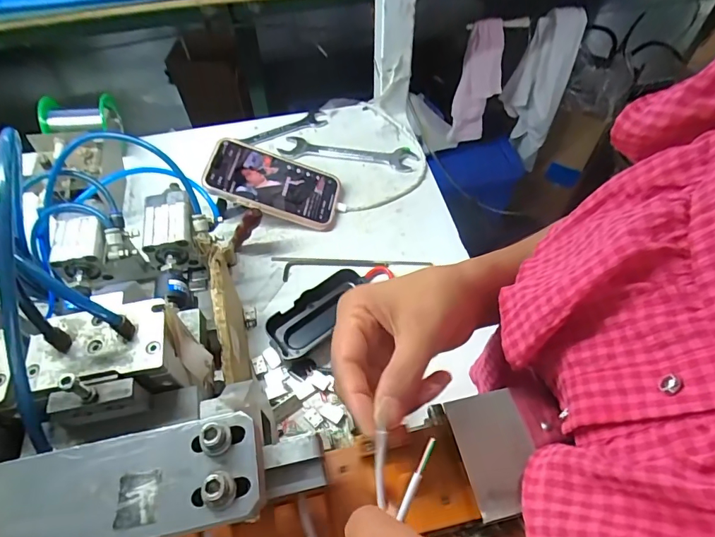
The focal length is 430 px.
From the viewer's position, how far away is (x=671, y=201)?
216 mm

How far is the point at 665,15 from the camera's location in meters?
1.369

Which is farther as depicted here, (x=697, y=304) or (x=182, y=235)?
(x=182, y=235)

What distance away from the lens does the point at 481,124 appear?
3.283 ft

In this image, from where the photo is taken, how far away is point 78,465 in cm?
17.5

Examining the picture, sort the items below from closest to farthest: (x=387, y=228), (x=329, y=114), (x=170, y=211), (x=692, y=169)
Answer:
(x=692, y=169) → (x=170, y=211) → (x=387, y=228) → (x=329, y=114)

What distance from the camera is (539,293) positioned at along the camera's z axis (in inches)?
9.64

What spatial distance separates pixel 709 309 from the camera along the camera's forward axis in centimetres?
18.9

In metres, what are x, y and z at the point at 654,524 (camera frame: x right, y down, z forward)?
(0.119, 0.102, 0.173)

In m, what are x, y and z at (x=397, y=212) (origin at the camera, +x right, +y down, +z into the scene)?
(0.048, -0.068, 0.521)

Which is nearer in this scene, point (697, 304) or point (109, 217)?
point (697, 304)

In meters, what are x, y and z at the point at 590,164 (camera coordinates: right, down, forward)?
(0.599, -0.266, 1.112)

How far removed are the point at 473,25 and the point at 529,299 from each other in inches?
29.69

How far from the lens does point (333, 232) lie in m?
0.504

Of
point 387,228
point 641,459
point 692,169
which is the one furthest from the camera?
point 387,228

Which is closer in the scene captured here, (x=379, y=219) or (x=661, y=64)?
(x=379, y=219)

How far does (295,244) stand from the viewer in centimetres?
50.0

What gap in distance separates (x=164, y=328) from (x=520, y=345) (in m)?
0.200

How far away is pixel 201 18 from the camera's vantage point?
0.627 m

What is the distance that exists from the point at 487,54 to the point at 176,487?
912mm

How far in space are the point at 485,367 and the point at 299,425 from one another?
6.68 inches

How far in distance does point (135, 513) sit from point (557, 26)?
100.8 cm

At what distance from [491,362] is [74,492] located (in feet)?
0.866
